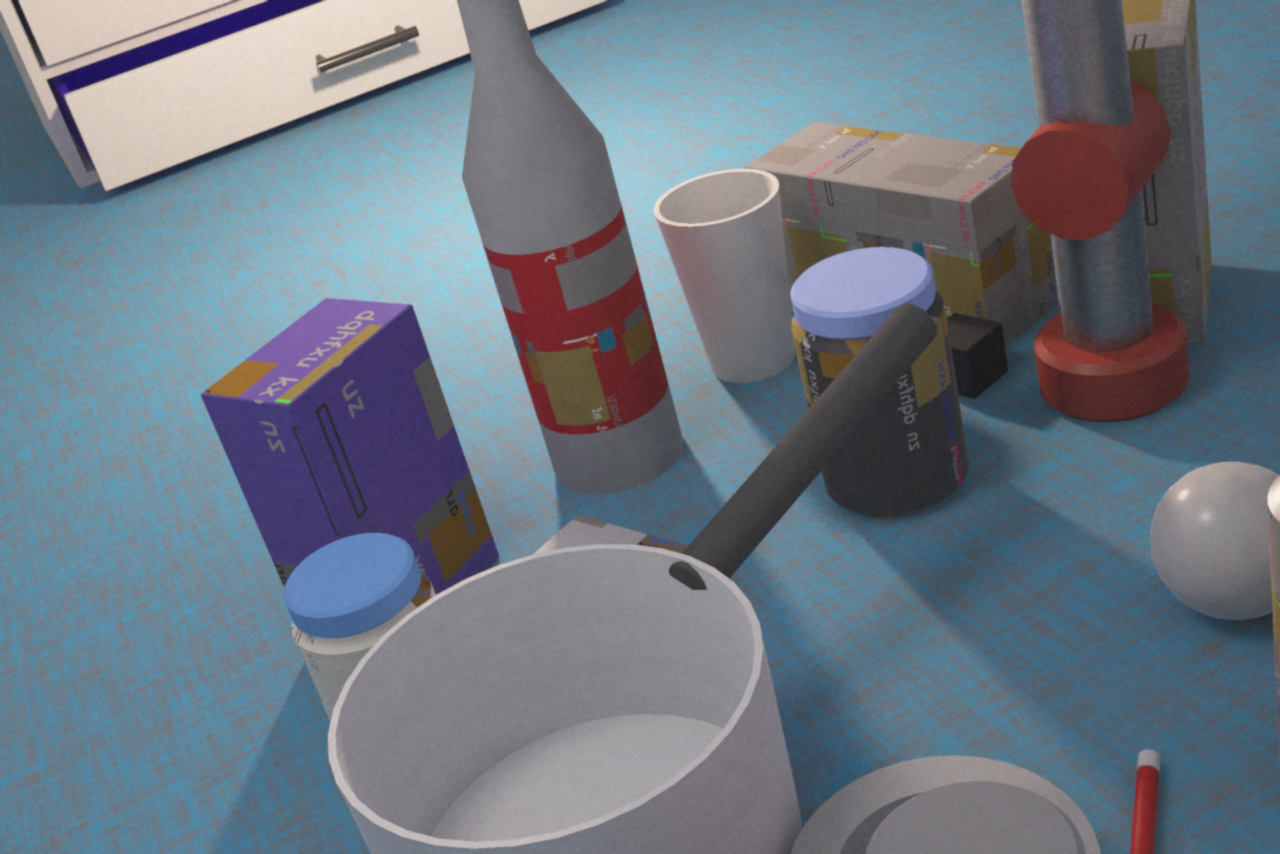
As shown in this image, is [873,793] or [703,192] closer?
[873,793]

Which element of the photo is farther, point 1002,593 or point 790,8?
point 790,8

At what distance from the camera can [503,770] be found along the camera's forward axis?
2.350 ft

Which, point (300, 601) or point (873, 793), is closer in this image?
point (873, 793)

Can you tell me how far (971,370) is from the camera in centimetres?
88.0

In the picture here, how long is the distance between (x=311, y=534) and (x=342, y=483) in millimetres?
34

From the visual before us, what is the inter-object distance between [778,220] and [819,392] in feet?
0.556

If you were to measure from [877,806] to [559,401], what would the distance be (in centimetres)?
32.6

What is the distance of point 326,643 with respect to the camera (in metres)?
0.694

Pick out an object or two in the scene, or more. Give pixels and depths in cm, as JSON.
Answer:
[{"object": "jar", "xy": [918, 410], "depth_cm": 77.9}, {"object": "pot", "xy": [599, 682], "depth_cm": 72.0}]

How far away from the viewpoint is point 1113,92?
0.764m

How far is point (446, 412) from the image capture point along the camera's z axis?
0.818 meters

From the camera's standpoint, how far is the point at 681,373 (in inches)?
39.07

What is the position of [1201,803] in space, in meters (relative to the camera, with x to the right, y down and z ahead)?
(0.213, 0.142, 0.614)

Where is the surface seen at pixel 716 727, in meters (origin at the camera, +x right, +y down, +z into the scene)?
(0.033, 0.131, 0.707)

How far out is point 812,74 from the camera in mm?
1383

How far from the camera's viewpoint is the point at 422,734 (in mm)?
686

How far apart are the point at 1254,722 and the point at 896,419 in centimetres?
21.8
